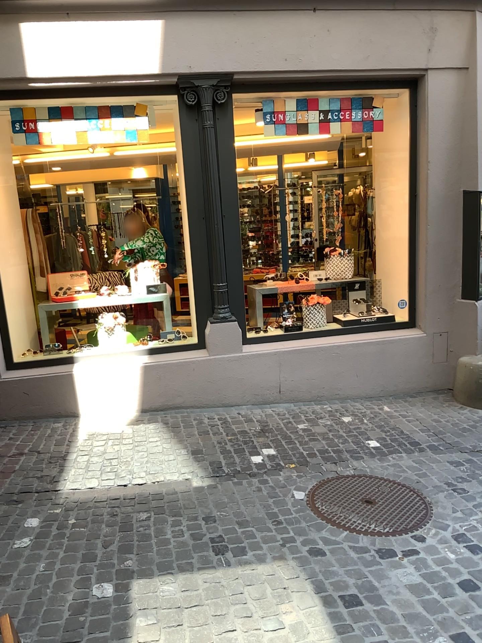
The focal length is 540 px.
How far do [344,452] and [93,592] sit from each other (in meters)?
2.09

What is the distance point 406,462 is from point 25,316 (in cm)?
350

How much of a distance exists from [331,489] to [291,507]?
13.0 inches

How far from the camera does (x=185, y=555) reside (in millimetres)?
2668

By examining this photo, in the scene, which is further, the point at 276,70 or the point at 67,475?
the point at 276,70

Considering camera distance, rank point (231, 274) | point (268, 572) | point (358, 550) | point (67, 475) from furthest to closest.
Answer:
point (231, 274) → point (67, 475) → point (358, 550) → point (268, 572)

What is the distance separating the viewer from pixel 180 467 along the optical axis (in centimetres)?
370

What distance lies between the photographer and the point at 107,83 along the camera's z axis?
13.4 ft

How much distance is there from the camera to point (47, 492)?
334cm

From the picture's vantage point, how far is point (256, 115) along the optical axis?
4.68m

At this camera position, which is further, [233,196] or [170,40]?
[233,196]

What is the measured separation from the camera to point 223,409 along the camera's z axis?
476 cm

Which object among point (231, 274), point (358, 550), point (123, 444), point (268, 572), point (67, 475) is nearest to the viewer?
point (268, 572)

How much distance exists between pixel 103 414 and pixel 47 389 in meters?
0.50

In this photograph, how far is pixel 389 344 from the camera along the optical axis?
16.3ft

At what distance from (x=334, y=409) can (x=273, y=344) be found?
0.79m

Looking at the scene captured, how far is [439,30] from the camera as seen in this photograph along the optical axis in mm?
4551

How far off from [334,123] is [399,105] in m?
0.58

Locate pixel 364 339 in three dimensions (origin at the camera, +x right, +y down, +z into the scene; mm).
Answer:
(1122, 179, 4938)

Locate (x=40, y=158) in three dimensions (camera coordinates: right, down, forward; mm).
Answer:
(-1671, -1335, 4445)

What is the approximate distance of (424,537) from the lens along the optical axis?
2.81 metres

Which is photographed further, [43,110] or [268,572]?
[43,110]

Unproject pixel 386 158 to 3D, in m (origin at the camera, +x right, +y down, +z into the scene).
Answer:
(1.31, -1.47, 4.88)
